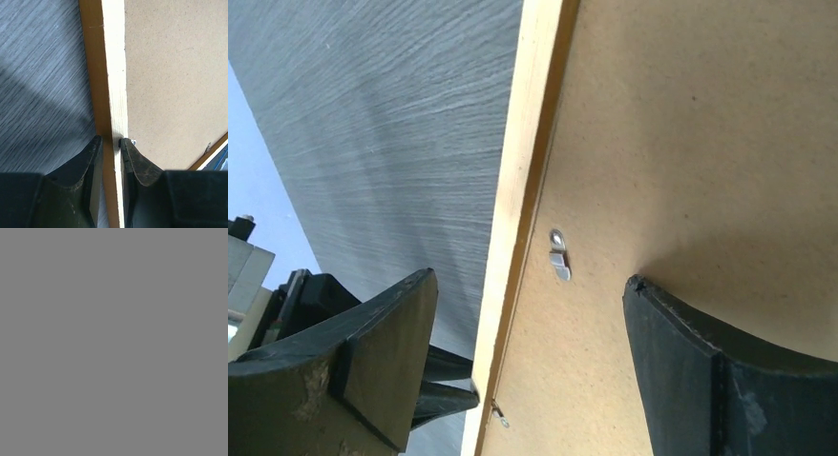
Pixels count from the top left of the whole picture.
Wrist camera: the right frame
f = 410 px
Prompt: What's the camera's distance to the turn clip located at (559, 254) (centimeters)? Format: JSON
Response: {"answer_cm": 17.3}

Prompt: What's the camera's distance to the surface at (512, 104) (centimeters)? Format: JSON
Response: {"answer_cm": 15.9}

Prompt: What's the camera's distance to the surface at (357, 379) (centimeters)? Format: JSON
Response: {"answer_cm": 8.4}

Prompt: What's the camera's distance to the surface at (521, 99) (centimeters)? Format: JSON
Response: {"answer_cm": 15.4}

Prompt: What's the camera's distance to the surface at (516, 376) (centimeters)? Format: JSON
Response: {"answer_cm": 24.9}

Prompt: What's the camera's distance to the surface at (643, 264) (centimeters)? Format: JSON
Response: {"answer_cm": 14.3}

